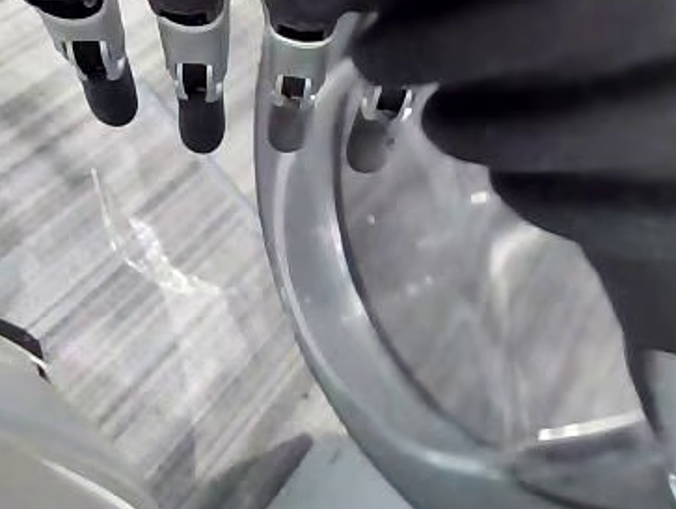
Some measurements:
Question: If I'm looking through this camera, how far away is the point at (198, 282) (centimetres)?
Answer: 64

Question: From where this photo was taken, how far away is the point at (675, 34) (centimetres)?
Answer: 7

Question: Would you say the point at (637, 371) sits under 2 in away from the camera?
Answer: no

